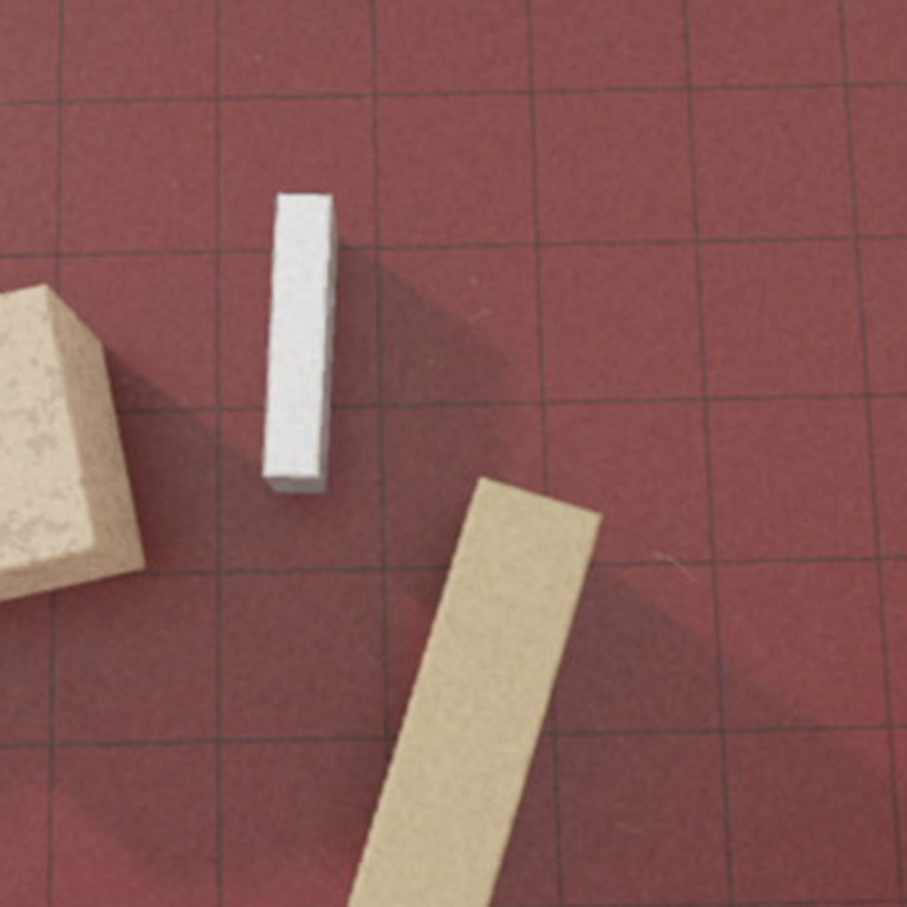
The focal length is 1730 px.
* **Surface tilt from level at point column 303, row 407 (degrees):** 1
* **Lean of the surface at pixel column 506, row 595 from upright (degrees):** 90
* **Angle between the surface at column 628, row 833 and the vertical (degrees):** 90
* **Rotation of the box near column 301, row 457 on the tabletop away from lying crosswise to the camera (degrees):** 88
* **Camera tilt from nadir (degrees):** 7
